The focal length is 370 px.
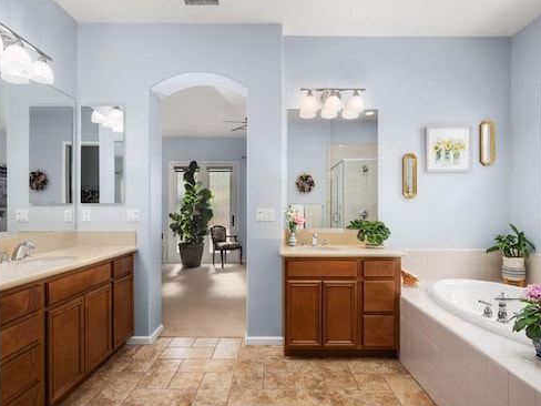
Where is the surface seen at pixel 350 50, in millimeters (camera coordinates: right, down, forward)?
(770, -1456, 3550)

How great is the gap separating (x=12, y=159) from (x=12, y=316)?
1.31 m

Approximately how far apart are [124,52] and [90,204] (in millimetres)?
1376

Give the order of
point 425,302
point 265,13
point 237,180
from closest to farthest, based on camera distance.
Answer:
point 425,302 → point 265,13 → point 237,180

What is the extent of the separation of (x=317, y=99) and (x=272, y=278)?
175cm

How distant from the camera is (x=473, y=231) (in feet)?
11.5

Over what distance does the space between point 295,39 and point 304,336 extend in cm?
269

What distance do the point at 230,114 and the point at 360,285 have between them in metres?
4.17

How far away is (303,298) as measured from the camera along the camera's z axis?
2.92 meters

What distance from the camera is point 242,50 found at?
331 cm

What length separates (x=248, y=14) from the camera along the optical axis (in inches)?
124

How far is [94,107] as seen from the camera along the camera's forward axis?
10.8 feet

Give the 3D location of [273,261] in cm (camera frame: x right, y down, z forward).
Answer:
(3, 52, 328)

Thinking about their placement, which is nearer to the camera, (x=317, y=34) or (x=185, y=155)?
(x=317, y=34)

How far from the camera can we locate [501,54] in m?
3.51

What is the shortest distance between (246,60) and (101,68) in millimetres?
1281

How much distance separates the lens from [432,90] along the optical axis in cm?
353

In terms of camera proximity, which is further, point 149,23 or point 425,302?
point 149,23

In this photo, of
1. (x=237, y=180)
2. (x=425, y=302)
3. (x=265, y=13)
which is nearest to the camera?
(x=425, y=302)

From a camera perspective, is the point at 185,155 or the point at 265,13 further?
the point at 185,155

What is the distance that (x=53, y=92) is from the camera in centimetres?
300

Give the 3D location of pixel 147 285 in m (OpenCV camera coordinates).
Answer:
(-1.08, 0.73, 3.27)

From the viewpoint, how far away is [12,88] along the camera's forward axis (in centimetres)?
259
